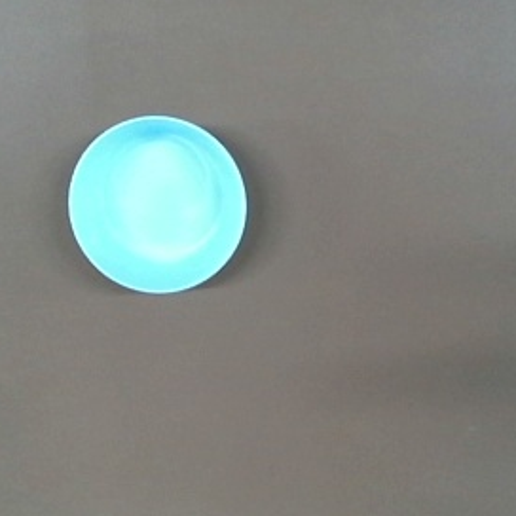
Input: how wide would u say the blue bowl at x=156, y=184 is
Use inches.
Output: approximately 4.8 in
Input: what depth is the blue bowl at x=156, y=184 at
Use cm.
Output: approximately 53.2 cm
